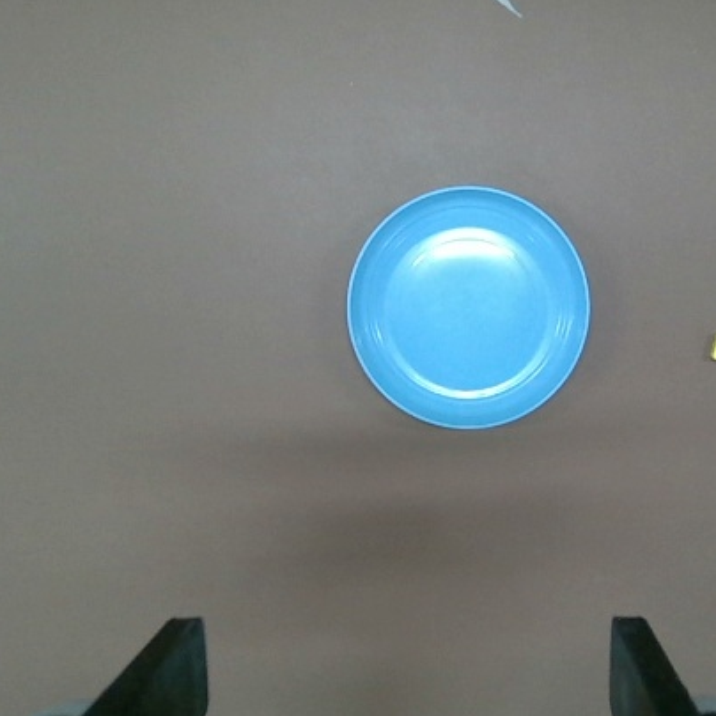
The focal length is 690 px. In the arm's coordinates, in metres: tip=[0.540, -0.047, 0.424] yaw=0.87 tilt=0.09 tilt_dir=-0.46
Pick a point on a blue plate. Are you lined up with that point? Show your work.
Blue plate: pixel (468, 309)
Where the gripper would land: (431, 362)
Error right in the image ≈ 0.032 m
Error up in the image ≈ 0.044 m
Image right, in the arm's axes = (cos(yaw), sin(yaw)) = (cos(0.87), sin(0.87)) = (0.645, 0.764)
Image up, in the arm's axes = (-sin(yaw), cos(yaw)) = (-0.764, 0.645)
Move = error right × image right + error up × image up = 0.032 × (0.645, 0.764) + 0.044 × (-0.764, 0.645) = (-0.013, 0.053) m
New position = tip + move = (0.540, -0.047) + (-0.013, 0.053) = (0.527, 0.006) m
Length of the move = √((-0.013)² + 0.053²) = 0.055 m
Lined up (within 0.02 m)? 0.055 ≥ 0.02, so no
